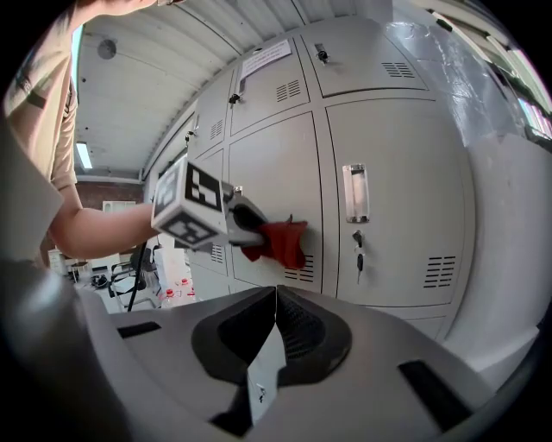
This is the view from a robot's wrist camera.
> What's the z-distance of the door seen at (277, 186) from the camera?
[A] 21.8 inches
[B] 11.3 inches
[B] 11.3 inches
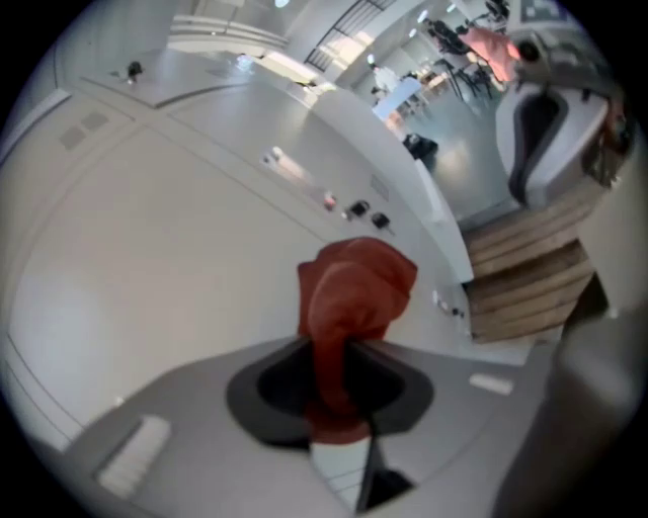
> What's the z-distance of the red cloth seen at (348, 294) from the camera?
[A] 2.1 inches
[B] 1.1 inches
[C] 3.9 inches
[C] 3.9 inches
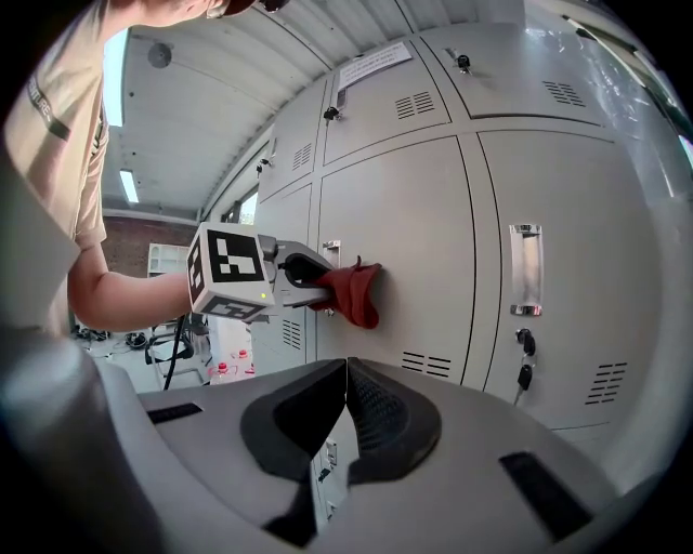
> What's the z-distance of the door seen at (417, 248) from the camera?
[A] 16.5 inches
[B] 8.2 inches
[B] 8.2 inches
